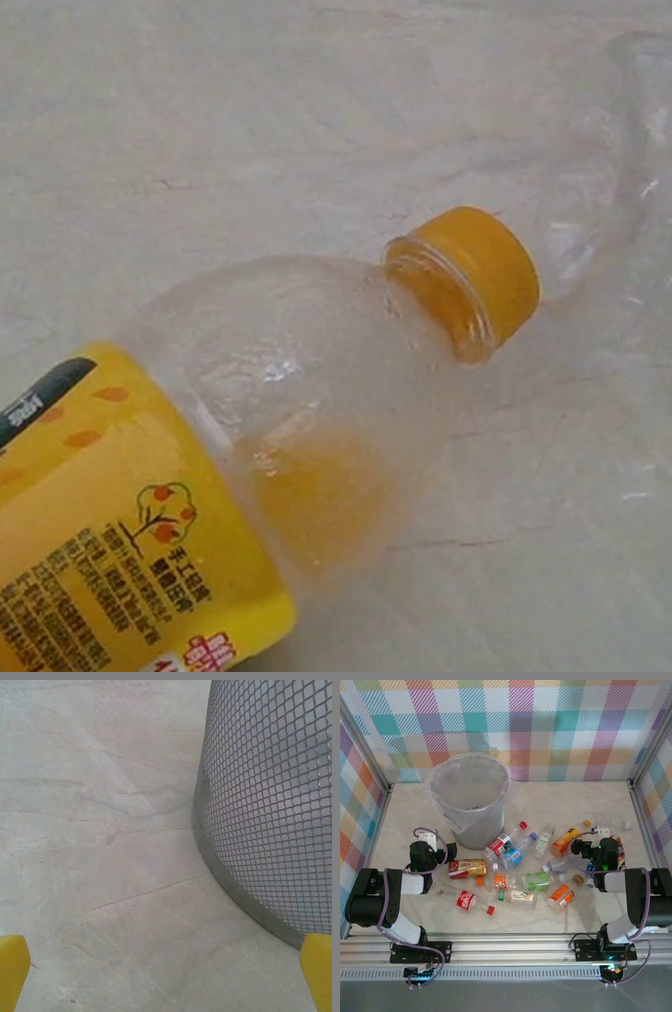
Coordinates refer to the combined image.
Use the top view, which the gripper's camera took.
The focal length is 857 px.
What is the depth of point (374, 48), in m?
0.31
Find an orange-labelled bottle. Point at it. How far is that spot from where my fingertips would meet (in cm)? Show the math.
Where the fingertips would meet: pixel (367, 645), depth ~ 9.3 cm
Orange-labelled bottle: pixel (81, 535), depth ~ 12.2 cm
Ahead = object depth - fingertip depth = 12.2 - 9.3 = 2.9 cm
Right of the fingertips ~ -4.0 cm
Down from the fingertips ~ -0.5 cm
Distance = sqrt(ahead**2 + right**2 + down**2) = sqrt(2.9**2 + (-4.0)**2 + (-0.5)**2) = 5.0 cm
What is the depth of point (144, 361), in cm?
13.9
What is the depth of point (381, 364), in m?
0.16
